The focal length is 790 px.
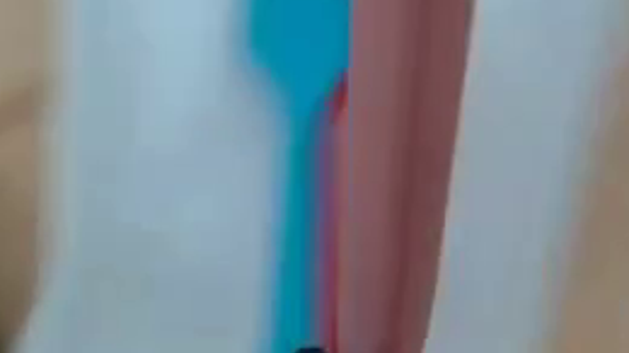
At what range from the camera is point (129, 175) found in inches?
9.47

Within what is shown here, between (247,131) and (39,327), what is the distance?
0.315 ft

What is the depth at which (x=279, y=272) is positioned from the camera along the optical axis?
0.241 m

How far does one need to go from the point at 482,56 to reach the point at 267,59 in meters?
0.070

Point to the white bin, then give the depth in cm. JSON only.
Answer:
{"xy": [163, 160], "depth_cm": 23.9}

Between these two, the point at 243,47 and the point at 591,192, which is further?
the point at 591,192

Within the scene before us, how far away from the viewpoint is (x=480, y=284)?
0.264 meters

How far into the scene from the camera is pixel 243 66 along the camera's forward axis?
0.231 m

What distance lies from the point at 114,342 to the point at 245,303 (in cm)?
4.7

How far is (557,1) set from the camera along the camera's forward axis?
25.0 cm

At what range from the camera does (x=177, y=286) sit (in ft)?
0.805

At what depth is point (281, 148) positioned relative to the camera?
0.233 meters

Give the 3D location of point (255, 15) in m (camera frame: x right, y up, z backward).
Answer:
(-0.017, 0.046, -0.229)

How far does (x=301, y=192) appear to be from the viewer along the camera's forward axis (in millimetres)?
234

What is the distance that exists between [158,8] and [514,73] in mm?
112

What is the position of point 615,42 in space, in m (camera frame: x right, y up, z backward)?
(0.094, 0.042, -0.254)

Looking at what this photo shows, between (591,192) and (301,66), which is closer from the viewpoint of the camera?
(301,66)

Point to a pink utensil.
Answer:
(405, 64)
